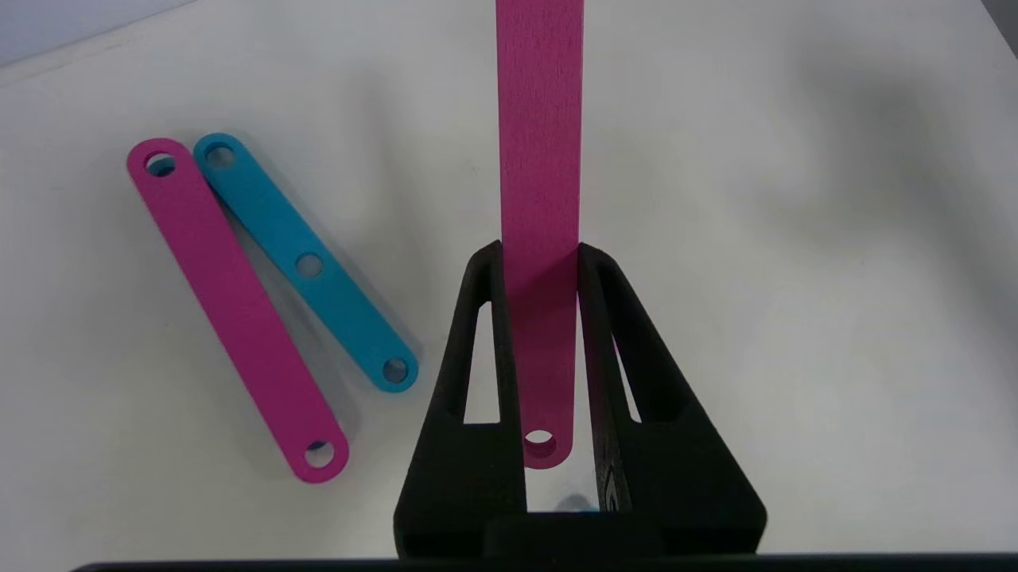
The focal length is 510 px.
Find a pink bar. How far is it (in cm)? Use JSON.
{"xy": [178, 197], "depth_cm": 17.5}
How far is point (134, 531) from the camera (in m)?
0.164
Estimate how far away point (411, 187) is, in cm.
21.7
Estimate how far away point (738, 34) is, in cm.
30.2
